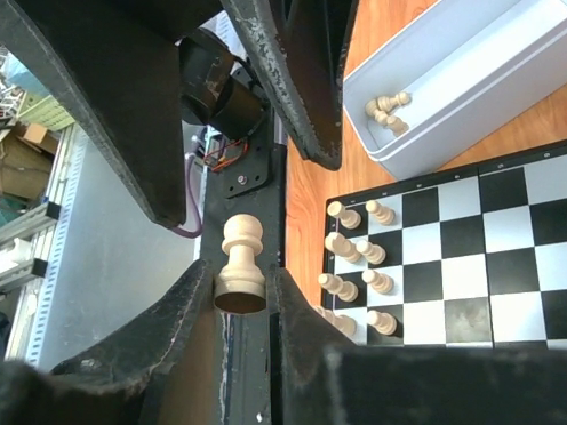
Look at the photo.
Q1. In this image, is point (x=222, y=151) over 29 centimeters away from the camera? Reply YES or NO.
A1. YES

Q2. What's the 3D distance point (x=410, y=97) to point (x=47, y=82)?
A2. 38 centimeters

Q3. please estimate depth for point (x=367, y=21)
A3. 56 centimeters

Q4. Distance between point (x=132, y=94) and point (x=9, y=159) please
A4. 318 centimeters

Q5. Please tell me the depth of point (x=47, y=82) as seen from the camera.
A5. 15 centimeters

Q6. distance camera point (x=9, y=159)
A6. 289 centimeters

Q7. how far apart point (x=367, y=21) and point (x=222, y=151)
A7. 23 centimeters

